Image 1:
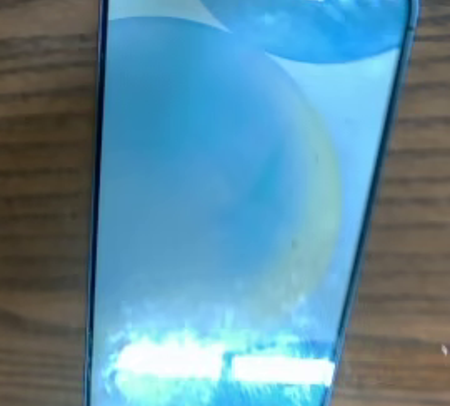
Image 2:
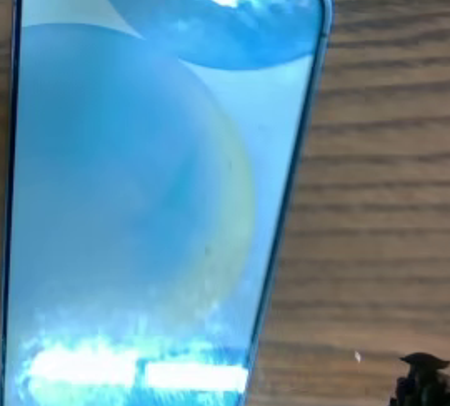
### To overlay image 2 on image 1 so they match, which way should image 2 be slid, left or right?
Right.

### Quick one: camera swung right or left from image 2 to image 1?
Left.

